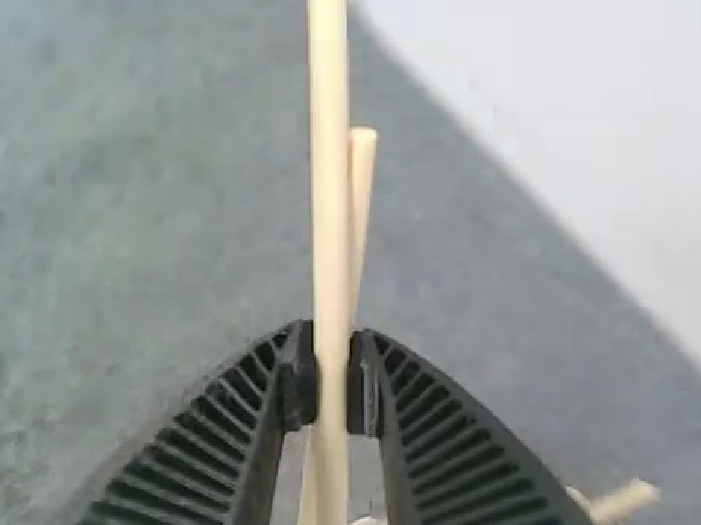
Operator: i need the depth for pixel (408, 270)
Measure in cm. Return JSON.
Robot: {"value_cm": 42.2}
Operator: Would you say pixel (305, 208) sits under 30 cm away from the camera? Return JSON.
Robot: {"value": false}
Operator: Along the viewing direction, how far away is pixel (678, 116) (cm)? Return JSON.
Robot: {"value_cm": 37.4}
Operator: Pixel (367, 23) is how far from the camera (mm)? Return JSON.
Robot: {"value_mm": 489}
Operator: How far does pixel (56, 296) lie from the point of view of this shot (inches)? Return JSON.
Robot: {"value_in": 14.1}
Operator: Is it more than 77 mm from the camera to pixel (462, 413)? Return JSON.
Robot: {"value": true}
